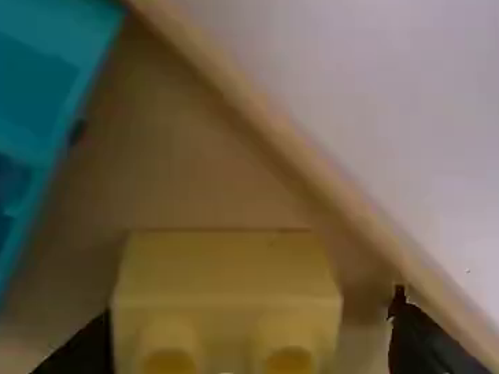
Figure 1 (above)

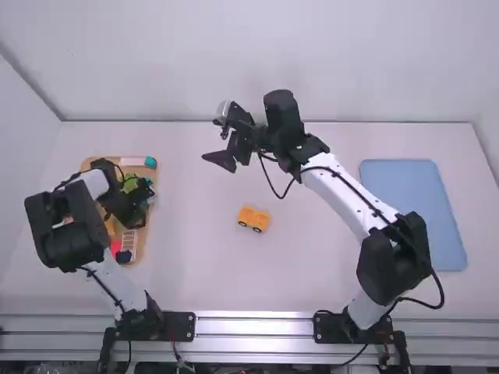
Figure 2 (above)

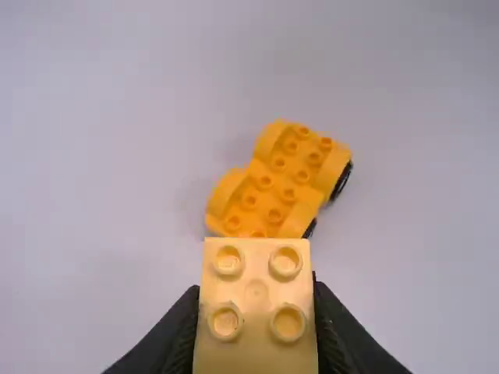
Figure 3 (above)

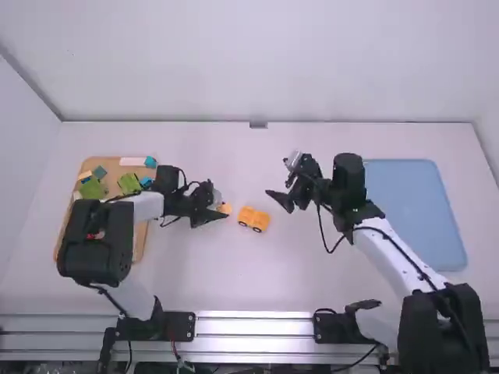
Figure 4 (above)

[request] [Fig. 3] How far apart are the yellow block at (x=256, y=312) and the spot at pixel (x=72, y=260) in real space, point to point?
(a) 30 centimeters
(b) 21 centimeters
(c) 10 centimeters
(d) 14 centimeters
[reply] d
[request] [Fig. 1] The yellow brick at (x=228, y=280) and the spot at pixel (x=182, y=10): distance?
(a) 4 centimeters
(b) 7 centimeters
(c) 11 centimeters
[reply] a
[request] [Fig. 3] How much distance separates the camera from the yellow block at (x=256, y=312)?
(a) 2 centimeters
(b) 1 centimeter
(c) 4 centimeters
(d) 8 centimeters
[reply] d
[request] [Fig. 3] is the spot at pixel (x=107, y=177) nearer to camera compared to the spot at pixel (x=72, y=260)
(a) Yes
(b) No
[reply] b
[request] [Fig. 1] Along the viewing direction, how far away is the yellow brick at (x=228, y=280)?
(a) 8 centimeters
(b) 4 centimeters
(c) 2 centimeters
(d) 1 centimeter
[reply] a
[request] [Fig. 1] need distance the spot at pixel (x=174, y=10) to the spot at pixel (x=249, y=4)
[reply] 1 centimeter
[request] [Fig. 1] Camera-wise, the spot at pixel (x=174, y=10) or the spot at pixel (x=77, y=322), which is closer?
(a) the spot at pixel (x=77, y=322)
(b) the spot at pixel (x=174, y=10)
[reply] b
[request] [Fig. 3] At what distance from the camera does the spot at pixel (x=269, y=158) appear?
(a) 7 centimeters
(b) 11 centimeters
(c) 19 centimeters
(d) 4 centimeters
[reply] c
